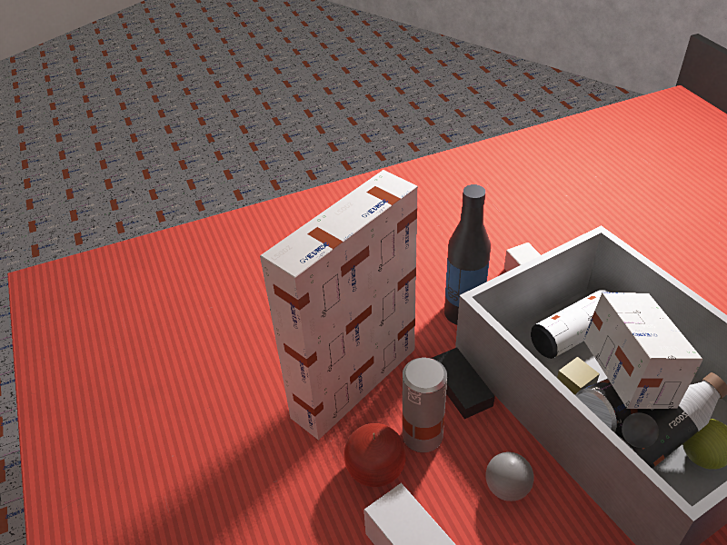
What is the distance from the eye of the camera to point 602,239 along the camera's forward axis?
101.7 centimetres

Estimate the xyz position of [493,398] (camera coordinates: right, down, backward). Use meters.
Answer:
(0.174, 0.168, -0.929)

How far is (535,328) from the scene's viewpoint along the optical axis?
0.982 meters

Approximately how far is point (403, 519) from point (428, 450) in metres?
0.134

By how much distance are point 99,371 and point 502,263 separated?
2.131 ft

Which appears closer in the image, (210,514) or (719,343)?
(210,514)

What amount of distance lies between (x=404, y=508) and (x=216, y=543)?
9.02 inches

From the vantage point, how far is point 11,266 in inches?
98.85

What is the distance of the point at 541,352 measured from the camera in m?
0.995

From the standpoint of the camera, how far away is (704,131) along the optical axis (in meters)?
1.412

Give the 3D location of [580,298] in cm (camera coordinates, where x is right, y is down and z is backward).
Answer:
(33.7, 4.0, -108.0)

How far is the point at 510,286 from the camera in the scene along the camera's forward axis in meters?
0.965

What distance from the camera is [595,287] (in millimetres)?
1072

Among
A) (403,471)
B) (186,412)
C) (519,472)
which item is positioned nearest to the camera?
(519,472)

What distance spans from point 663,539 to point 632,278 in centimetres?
37.8

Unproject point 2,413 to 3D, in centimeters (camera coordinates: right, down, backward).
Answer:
(-105.9, 41.4, -203.8)

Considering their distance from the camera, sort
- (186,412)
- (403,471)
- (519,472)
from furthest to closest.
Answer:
(186,412) → (403,471) → (519,472)

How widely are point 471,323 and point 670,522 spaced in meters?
0.334

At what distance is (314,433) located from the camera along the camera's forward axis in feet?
2.987

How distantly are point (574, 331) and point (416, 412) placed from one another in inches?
11.15

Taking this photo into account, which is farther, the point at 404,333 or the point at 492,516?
the point at 404,333

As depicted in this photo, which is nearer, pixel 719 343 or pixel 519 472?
pixel 519 472

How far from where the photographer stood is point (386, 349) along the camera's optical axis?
0.948 metres
